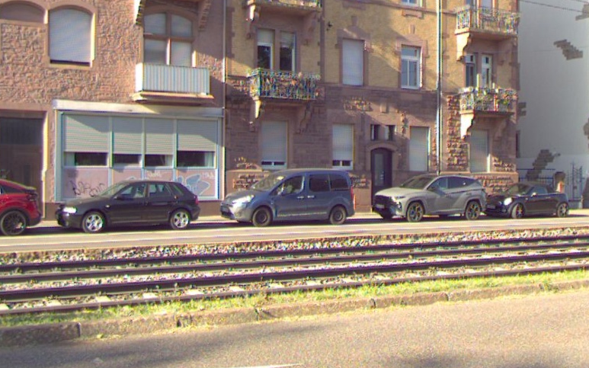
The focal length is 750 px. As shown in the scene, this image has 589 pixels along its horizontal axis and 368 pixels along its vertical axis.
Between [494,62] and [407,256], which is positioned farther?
[494,62]

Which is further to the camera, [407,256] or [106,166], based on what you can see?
[106,166]

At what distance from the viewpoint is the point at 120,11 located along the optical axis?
26120 millimetres

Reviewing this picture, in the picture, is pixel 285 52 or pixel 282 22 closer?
pixel 282 22

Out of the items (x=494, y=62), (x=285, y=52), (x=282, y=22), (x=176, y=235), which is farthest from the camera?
(x=494, y=62)

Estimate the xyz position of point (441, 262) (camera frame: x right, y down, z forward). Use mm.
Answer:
(2582, 1322, 13101)

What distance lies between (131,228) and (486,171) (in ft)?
62.7

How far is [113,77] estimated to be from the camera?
26.0m

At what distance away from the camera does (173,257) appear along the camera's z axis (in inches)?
556

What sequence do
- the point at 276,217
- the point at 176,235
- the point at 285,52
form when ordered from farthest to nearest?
the point at 285,52 → the point at 276,217 → the point at 176,235

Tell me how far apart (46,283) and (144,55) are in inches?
699

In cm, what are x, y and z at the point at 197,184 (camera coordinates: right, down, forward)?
(-352, 2, 2758)

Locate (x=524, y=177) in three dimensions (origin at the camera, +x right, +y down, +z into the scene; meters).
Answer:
(12.97, -0.37, 41.94)

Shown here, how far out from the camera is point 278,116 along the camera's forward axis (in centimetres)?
2937

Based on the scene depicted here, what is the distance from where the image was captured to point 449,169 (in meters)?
27.6

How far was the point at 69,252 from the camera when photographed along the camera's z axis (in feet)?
45.7

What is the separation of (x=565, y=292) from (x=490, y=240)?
933 cm

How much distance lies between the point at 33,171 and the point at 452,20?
18.7m

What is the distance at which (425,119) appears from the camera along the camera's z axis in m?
32.5

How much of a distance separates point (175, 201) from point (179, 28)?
771 cm

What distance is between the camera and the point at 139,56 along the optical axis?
26114 millimetres

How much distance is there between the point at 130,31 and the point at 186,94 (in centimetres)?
283

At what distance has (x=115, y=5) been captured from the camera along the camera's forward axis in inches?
1027
